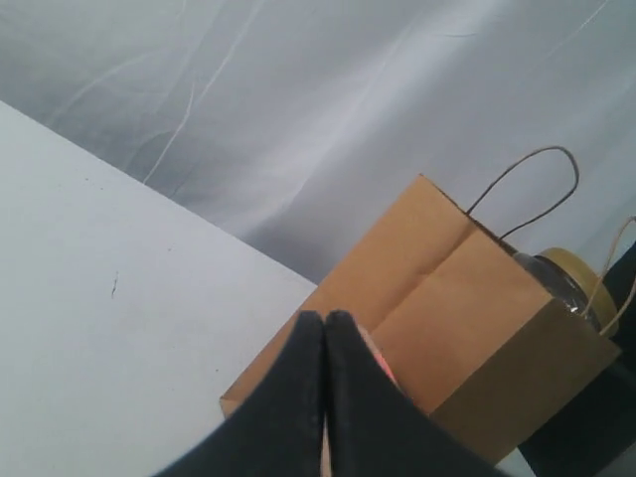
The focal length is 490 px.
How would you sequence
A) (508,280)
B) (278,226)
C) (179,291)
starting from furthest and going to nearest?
(278,226) → (179,291) → (508,280)

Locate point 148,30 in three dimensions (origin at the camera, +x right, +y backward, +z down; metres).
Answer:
(-0.243, -0.711, -0.268)

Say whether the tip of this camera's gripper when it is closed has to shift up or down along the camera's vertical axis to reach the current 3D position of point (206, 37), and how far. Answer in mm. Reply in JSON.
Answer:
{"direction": "up", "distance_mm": 298}

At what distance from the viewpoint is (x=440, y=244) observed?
35.1cm

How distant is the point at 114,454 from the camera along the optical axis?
0.336m

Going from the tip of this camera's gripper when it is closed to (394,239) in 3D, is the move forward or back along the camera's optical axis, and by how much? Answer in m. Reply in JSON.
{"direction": "forward", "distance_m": 0.259}

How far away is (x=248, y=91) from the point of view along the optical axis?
77.8 cm

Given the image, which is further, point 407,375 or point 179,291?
point 179,291

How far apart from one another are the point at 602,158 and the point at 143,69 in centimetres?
83.3

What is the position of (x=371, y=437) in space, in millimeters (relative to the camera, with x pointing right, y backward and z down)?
(7, -68, 30)

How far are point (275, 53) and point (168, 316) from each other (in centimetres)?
44.7

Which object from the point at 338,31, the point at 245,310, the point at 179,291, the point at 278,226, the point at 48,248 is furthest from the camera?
the point at 278,226

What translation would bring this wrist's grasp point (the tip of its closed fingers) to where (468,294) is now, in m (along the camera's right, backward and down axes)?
(0.099, -0.206, 0.020)

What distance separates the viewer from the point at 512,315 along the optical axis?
303 mm

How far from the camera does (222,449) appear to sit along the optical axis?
0.211ft

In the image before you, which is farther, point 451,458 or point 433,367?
point 433,367

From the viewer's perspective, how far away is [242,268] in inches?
28.37

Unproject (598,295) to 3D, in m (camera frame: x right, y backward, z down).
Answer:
(0.236, -0.414, 0.066)

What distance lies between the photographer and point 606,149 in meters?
0.934

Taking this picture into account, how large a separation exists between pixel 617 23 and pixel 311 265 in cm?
68.4

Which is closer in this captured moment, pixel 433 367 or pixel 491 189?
pixel 433 367

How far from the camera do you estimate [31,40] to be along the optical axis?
69.1 centimetres

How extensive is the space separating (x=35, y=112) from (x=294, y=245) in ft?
1.509

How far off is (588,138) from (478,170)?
21.8 cm

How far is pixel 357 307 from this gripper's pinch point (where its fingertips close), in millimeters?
267

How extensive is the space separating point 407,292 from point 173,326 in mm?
258

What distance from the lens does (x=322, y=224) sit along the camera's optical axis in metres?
0.885
